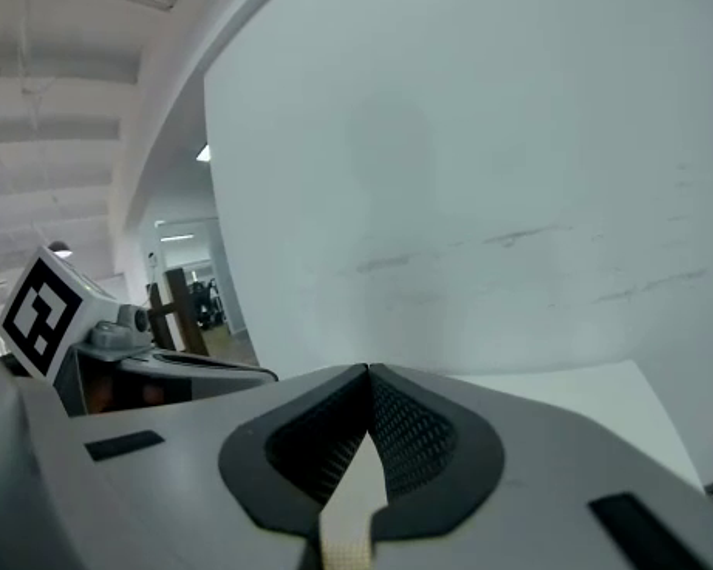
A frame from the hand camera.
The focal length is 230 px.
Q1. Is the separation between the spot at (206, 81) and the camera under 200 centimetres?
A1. Yes

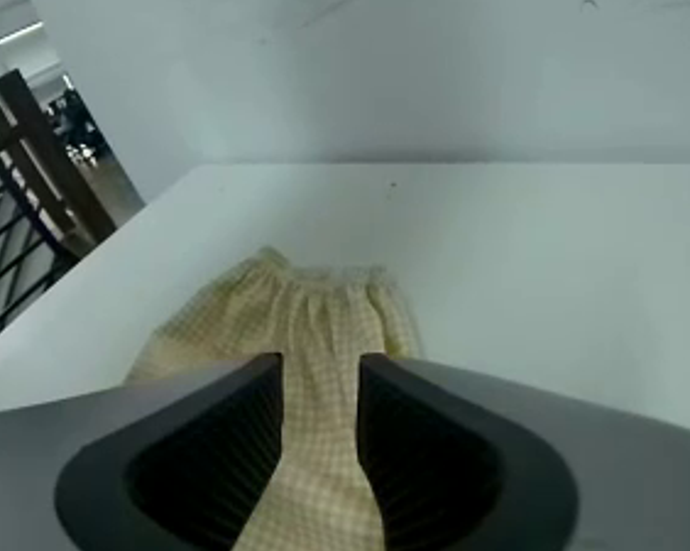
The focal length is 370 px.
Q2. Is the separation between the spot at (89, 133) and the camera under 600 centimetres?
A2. Yes

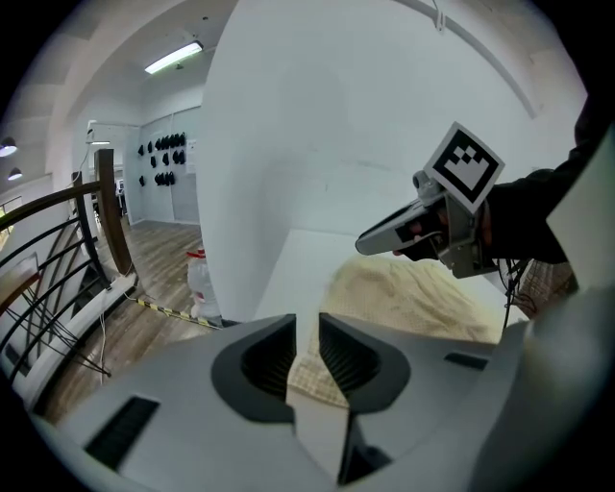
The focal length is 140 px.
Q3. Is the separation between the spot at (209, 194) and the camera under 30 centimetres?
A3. No

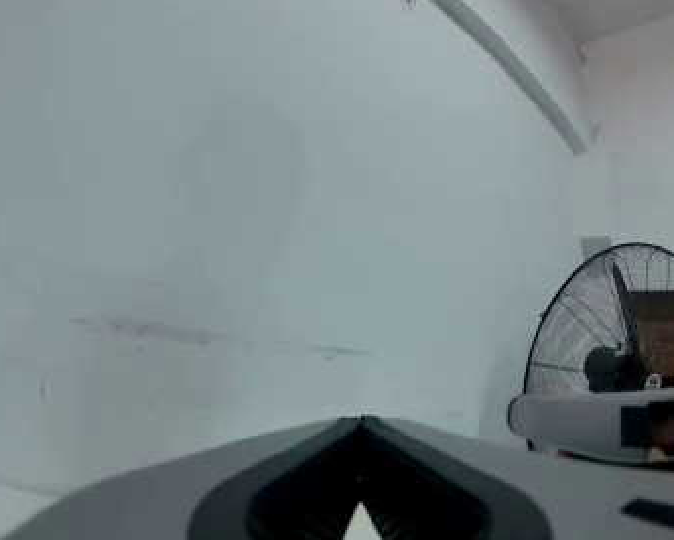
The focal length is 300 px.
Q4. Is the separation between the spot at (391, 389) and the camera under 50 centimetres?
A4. No

